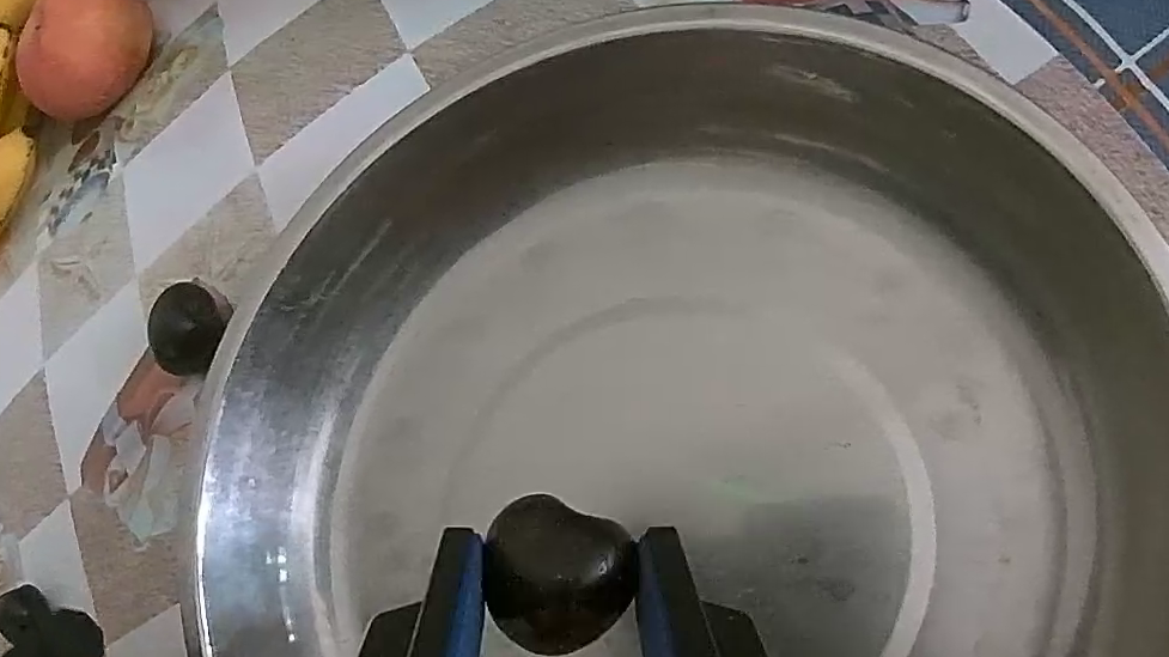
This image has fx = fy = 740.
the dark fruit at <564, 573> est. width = 2.5 cm
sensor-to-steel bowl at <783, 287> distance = 16.2 cm
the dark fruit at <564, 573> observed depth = 11.2 cm
